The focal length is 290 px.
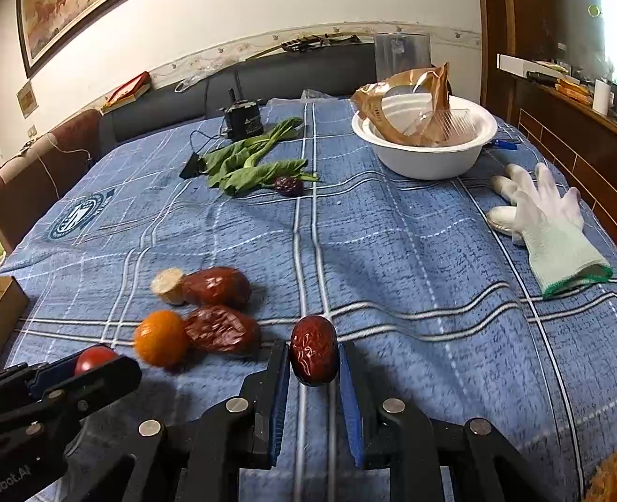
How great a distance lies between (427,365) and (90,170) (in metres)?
0.75

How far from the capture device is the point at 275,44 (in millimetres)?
1158

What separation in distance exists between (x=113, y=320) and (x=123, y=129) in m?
1.57

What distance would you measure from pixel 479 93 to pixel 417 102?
1.31 metres

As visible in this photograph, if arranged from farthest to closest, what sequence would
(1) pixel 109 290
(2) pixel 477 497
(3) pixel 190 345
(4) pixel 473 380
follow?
(1) pixel 109 290, (3) pixel 190 345, (4) pixel 473 380, (2) pixel 477 497

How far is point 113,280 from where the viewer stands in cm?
21.6

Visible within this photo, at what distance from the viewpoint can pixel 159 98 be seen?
46.32 inches

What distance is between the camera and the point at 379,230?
8.05 inches

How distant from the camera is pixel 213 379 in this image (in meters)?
0.14

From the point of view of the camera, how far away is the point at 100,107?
1.39 metres

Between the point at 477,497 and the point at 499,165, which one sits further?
the point at 499,165

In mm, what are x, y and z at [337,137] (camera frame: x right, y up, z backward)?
(39, 154, -370)

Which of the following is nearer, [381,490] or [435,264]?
[381,490]

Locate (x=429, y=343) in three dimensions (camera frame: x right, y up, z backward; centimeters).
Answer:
(6.5, -4.9, -14.0)

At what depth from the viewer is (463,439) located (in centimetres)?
5.9

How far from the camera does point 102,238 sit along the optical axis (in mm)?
281

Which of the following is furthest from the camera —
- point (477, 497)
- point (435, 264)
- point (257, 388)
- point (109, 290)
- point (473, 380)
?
point (109, 290)

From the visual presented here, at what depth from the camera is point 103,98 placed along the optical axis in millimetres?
1356

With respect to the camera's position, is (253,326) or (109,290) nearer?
(253,326)

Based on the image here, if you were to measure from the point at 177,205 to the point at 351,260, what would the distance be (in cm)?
20.3

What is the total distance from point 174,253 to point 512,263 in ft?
0.88

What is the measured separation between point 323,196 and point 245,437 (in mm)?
223

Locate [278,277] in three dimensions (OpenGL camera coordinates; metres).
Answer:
(-0.020, -0.018, -0.190)
